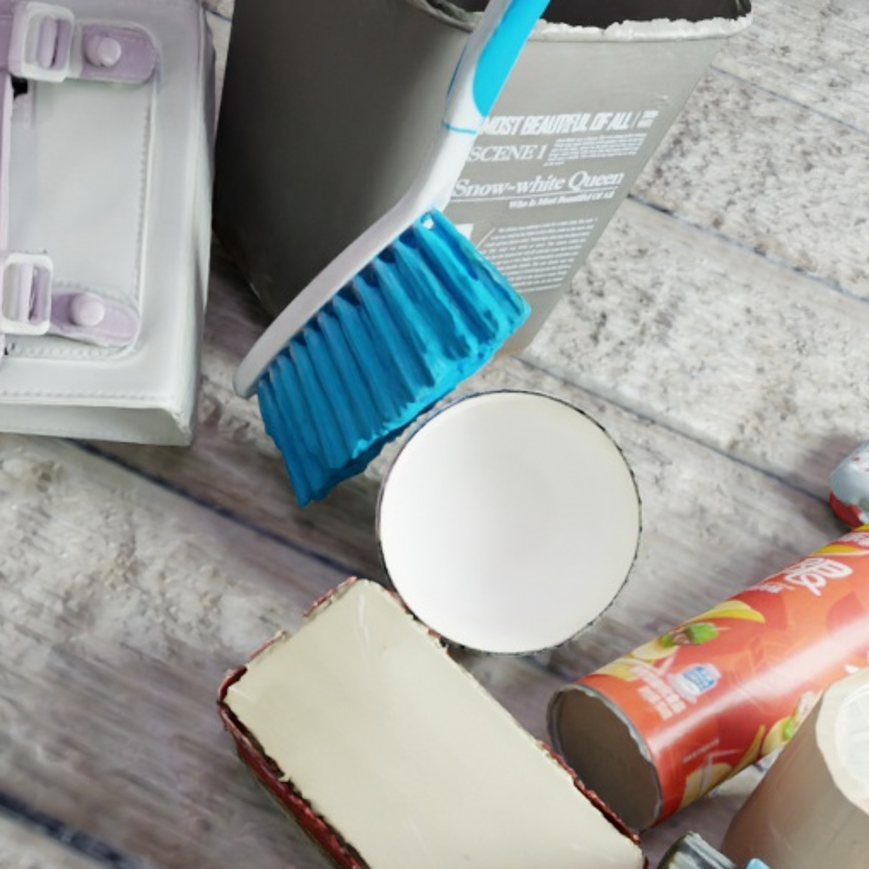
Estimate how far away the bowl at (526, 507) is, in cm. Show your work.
Opposite edges: (376, 519), (643, 519)
Real size: about 12.0 cm
Size in the image = 643 - 376 = 267 px
Focal length: about 1570 px
Distance from the camera = focal length * real size / size in the image = 1570 * 12.0 / 267 = 70.6 cm
